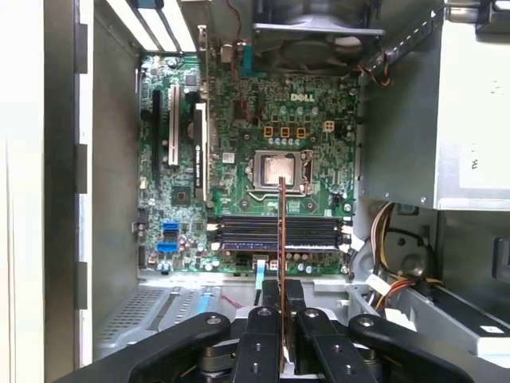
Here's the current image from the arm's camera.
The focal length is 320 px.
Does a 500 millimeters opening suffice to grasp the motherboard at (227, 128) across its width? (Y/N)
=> Y.
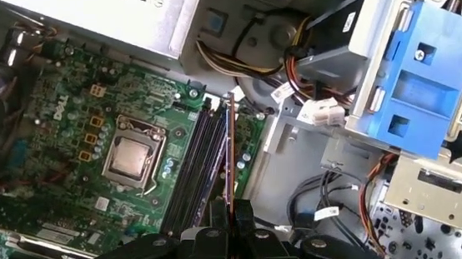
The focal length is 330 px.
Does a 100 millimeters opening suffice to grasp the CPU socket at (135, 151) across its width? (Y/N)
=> Y.
